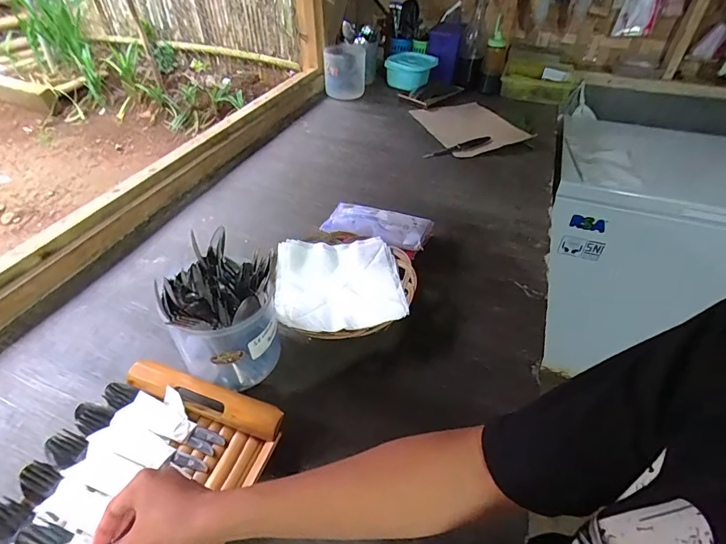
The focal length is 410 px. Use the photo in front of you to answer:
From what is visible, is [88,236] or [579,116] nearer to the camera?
[88,236]

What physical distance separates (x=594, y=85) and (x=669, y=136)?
30.4 cm

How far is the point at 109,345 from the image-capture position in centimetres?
63.5

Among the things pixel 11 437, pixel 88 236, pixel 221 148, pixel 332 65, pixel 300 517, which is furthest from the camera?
pixel 332 65

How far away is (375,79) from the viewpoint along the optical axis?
1.54 metres

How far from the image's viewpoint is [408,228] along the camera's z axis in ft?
2.50

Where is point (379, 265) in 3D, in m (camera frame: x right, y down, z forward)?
(0.029, -0.012, 0.721)

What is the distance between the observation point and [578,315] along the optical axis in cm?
141.0

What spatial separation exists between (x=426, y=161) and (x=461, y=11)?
729 millimetres

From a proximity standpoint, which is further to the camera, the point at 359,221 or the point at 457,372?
the point at 359,221

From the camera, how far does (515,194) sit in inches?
37.51

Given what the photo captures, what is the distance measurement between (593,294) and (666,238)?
27.2cm

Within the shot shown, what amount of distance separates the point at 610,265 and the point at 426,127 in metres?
0.72

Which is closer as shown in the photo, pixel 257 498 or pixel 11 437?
pixel 257 498

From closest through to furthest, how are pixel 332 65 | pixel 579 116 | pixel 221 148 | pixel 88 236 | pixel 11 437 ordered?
pixel 11 437 < pixel 88 236 < pixel 221 148 < pixel 332 65 < pixel 579 116

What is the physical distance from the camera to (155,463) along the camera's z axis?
18.96 inches

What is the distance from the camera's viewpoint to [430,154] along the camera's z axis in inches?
43.99

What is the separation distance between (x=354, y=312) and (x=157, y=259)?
0.41 metres

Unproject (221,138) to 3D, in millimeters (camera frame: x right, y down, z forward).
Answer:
(-353, -333, 1026)

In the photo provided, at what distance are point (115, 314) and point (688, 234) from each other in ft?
4.66

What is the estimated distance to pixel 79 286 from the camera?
28.76 inches

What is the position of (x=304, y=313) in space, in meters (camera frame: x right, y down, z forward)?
(-0.090, 0.063, 0.633)

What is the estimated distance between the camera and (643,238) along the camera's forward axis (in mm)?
1202
